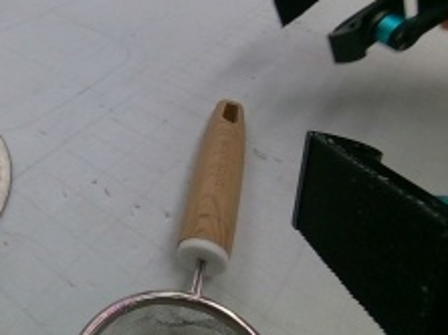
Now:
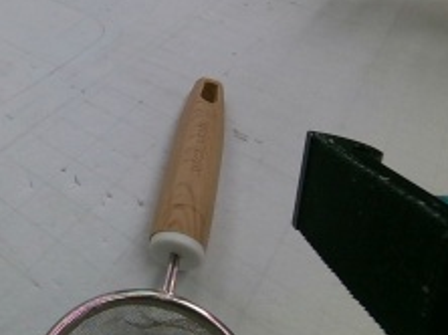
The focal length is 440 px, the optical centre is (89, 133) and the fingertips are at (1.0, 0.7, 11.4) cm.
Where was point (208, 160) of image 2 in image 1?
[231, 175]
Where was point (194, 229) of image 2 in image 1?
[219, 236]
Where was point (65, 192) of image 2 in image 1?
[96, 202]
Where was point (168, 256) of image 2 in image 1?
[195, 261]
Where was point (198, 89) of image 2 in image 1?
[220, 110]
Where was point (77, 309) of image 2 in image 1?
[111, 307]
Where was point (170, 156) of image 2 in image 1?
[194, 171]
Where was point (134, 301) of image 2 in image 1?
[163, 301]
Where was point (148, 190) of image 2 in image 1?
[174, 202]
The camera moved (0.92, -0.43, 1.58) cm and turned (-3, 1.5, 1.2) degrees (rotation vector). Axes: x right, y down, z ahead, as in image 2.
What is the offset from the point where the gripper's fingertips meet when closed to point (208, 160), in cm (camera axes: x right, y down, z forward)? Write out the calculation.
Same point in image 1: (231, 175)
Lens distortion: small
Without the rotation = (231, 175) rotated by (3, -1.5, -1.2) degrees = (219, 149)
Parallax in x = 219 − 208 = 11 px
Pixels from centre = 219 − 89 = 130 px
Depth = (focal length × move right − pixels from centre × move ahead) ÷ parallax = (440 × 0.92 − 130 × 1.58) ÷ 11 = (404.8 − 205.4) ÷ 11 = 199.4 ÷ 11 = 18.1 cm
Right of the camera = (x − centre x) × depth ÷ focal length = (208 − 89) × 18.1 ÷ 440 = 4.9 cm
Down from the camera = (y − centre y) × depth ÷ focal length = (160 − 133) × 18.1 ÷ 440 = 1.1 cm
Offset = (right, down, depth) − fingertips = (4.9, 1.1, 18.1) − (1.0, 0.7, 11.4) = (3.9, 0.4, 6.7) cm
Would closing now pinch that exact spot? no
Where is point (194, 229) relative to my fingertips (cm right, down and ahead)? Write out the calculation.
Same point in image 1: (219, 236)
Lens distortion: small
Without the rotation = (219, 236) rotated by (3, -1.5, -1.2) degrees = (207, 209)
Parallax in y = 209 − 229 = -20 px
Pixels from centre = 209 − 133 = 76 px
Depth = (focal length × move down − pixels from centre × move ahead) ÷ parallax = (440 × (-0.43) − 76 × 1.58) ÷ (-20) = (-189.2 − 120.08) ÷ (-20) = -309.28 ÷ (-20) = 15.5 cm
Right of the camera = (x − centre x) × depth ÷ focal length = (194 − 89) × 15.5 ÷ 440 = 3.7 cm
Down from the camera = (y − centre y) × depth ÷ focal length = (229 − 133) × 15.5 ÷ 440 = 3.4 cm
Offset = (right, down, depth) − fingertips = (3.7, 3.4, 15.5) − (1.0, 0.7, 11.4) = (2.7, 2.7, 4.1) cm
Would closing now pinch that exact spot? no
